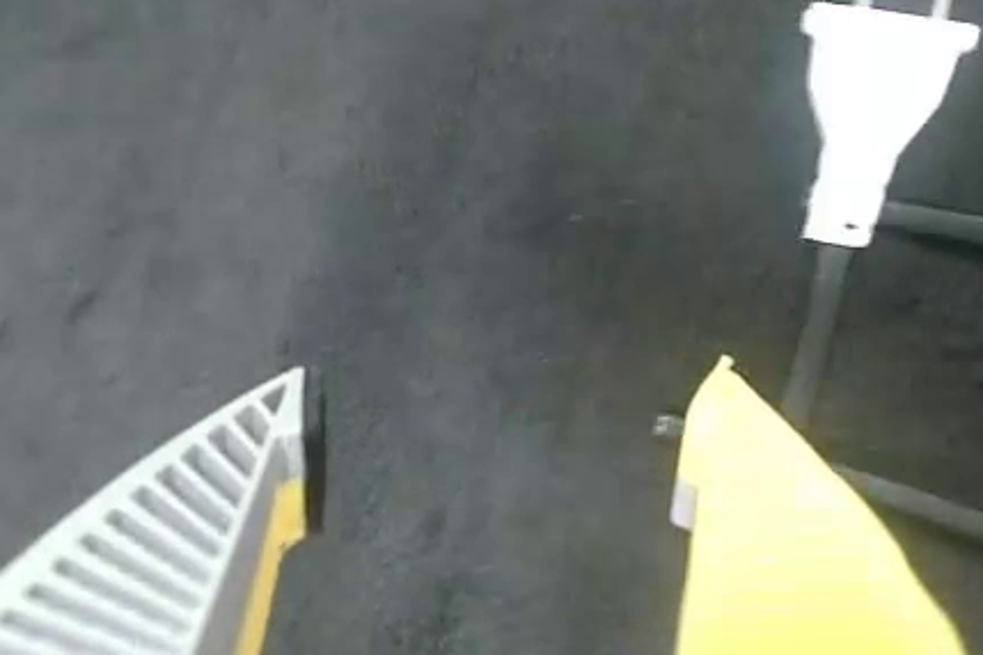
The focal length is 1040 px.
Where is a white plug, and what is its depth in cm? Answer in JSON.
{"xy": [883, 67], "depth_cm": 17.4}
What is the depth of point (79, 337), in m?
0.189
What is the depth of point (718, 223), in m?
0.181
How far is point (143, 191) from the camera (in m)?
0.185
